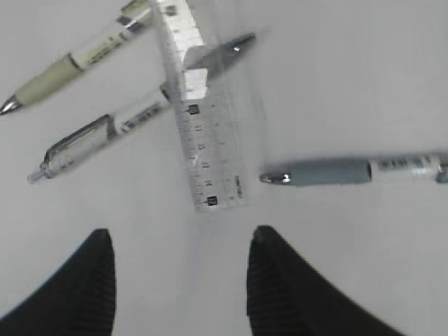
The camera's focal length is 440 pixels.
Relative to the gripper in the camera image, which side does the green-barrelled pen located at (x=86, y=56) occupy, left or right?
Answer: left
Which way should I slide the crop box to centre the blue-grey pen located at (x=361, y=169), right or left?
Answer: right
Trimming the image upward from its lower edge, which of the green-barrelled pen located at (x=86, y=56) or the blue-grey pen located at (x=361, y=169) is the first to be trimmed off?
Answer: the blue-grey pen
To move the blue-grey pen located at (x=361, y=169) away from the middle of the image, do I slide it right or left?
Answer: right
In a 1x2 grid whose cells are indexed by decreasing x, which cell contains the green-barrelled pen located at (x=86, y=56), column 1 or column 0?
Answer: column 1
